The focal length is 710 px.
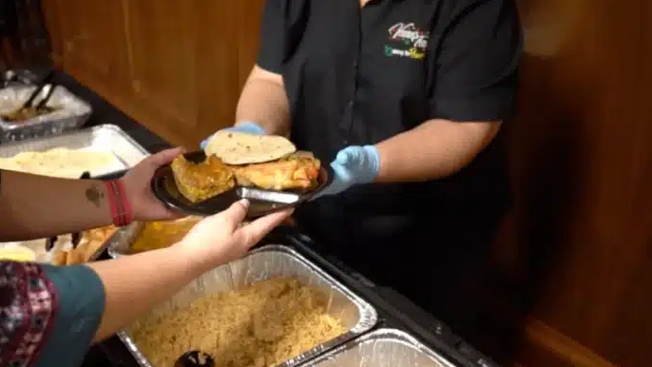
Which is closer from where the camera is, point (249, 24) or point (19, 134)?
point (19, 134)

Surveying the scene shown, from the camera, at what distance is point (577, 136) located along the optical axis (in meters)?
1.75

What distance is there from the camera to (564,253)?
6.21ft

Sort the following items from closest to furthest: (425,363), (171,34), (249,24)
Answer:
(425,363) → (249,24) → (171,34)

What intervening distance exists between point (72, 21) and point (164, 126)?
105cm

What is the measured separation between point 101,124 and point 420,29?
1222mm

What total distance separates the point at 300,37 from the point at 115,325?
0.91 m

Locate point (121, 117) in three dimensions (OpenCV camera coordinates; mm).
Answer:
(-662, -214, 2253)

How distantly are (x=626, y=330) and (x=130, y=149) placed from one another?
1407 millimetres

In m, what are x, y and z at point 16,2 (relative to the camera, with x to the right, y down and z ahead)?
(-1.74, -1.02, 3.87)

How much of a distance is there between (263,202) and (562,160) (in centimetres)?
92

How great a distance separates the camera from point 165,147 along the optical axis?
2110 millimetres

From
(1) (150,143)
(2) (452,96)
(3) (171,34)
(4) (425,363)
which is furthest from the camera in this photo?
(3) (171,34)

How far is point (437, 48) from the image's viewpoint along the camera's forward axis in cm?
135

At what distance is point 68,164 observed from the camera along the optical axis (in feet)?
6.51

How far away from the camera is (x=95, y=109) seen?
7.57ft

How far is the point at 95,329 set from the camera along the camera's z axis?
29.4 inches

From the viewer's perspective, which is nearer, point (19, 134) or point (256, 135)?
point (256, 135)

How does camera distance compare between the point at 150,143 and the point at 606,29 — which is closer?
the point at 606,29

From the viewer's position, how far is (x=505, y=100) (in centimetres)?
135

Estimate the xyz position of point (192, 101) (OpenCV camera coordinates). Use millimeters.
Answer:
(-579, -357, 3049)

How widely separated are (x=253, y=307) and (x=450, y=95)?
53 centimetres

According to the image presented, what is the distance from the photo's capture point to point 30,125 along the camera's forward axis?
2133 millimetres
